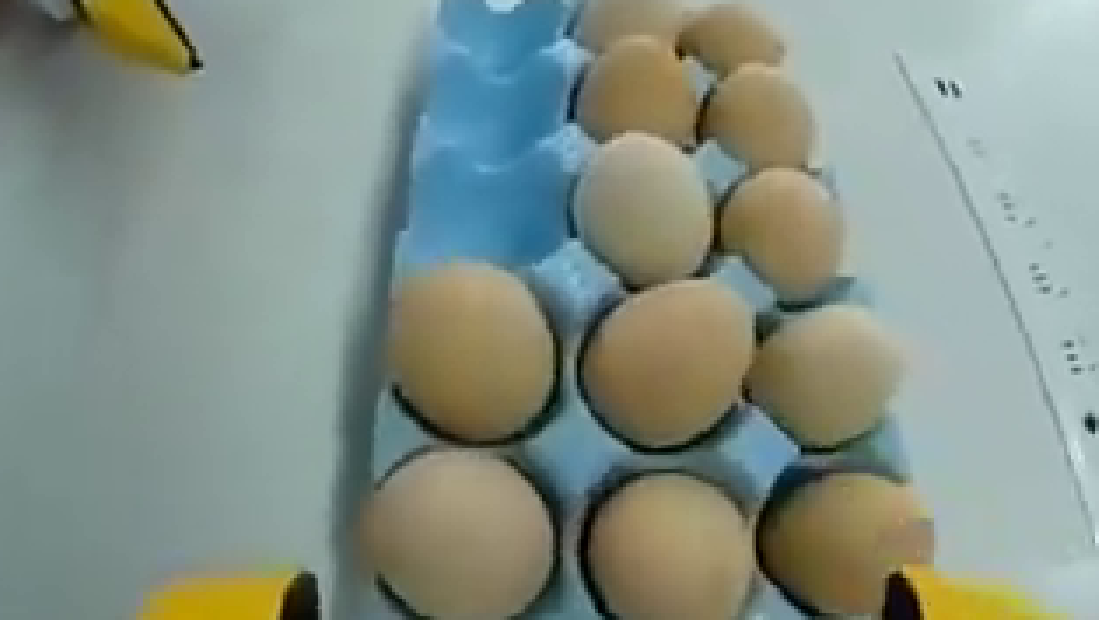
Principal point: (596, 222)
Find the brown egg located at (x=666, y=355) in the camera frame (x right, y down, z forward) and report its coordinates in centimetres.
(1.7, 2.8, 18.5)

